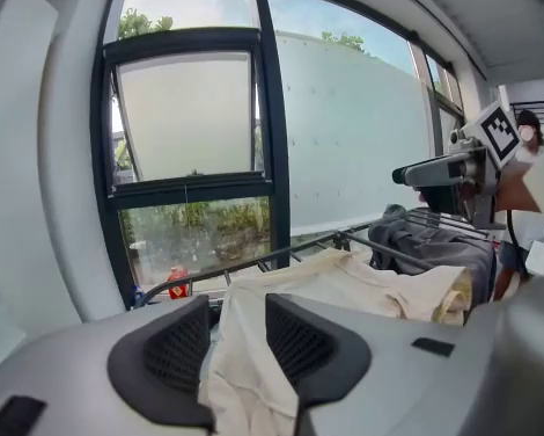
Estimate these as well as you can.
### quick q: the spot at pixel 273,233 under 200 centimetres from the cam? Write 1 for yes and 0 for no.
1

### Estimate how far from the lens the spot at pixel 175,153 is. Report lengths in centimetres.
About 91.6 centimetres from the camera.

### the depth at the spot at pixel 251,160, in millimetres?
1050 millimetres from the camera.

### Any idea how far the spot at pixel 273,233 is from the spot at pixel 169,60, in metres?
1.137 metres

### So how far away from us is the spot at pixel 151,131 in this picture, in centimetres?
The spot at pixel 151,131 sits about 80.6 centimetres away.

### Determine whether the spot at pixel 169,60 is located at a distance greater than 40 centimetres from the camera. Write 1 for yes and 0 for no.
1

